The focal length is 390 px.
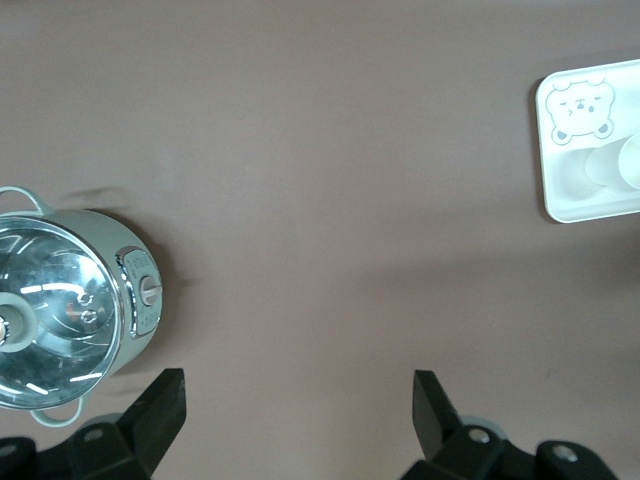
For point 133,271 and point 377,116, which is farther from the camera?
point 377,116

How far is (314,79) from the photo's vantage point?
56.8 cm

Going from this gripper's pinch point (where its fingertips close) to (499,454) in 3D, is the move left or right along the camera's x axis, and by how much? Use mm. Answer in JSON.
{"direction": "right", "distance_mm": 56}

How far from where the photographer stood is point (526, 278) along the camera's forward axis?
602mm

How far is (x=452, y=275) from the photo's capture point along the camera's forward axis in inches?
23.66

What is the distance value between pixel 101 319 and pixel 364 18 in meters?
0.560

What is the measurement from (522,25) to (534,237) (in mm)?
314

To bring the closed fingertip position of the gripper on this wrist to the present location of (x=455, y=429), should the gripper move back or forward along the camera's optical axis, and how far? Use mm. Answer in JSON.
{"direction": "back", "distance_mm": 51}

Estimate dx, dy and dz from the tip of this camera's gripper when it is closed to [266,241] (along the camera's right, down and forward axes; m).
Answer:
(-0.076, -0.067, 0.429)

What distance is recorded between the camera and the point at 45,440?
2.057 feet

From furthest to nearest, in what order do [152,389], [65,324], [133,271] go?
[65,324] > [133,271] > [152,389]

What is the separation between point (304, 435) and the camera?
62.8 centimetres

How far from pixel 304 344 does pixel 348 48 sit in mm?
452

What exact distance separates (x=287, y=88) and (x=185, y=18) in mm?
177

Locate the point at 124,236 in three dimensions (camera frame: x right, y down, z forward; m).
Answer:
(-0.275, -0.011, 0.534)

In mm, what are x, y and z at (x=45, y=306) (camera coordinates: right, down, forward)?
(-381, 85, 527)

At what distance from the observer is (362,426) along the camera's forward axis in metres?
0.627

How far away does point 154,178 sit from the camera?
582 millimetres

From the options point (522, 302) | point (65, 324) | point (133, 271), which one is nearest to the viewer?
point (133, 271)

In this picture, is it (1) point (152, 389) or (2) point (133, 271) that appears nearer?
(1) point (152, 389)

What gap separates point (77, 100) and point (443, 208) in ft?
1.870

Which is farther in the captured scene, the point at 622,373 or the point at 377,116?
the point at 622,373

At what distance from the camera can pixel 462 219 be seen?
592 millimetres

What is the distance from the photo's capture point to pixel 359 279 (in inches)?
23.65

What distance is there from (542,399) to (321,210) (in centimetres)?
47.1

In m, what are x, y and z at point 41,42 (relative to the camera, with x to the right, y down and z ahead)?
(-0.410, -0.294, 0.560)

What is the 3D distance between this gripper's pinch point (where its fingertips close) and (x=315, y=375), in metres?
0.476
